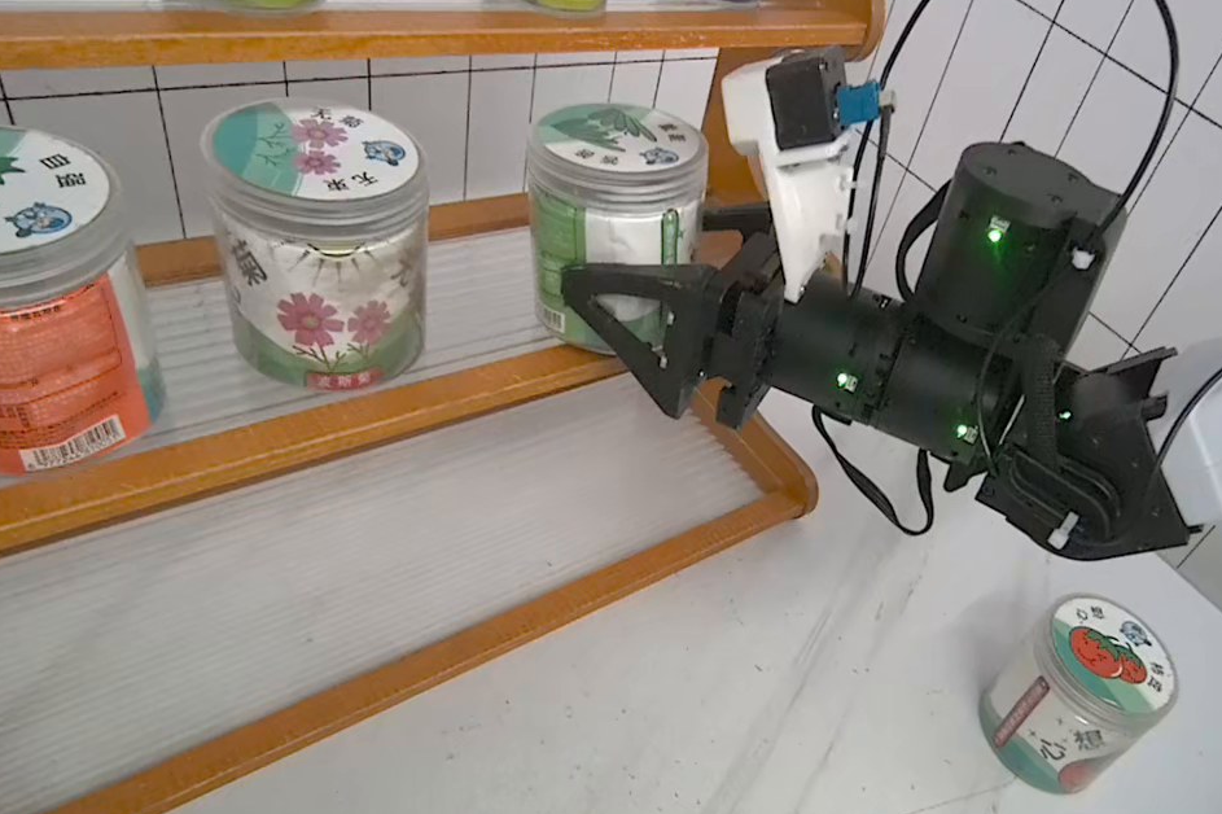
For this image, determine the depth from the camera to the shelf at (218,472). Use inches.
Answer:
13.1
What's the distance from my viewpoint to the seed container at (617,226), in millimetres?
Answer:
370
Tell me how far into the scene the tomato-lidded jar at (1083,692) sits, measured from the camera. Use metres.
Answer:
0.484
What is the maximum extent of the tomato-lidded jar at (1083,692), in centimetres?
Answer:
11.6
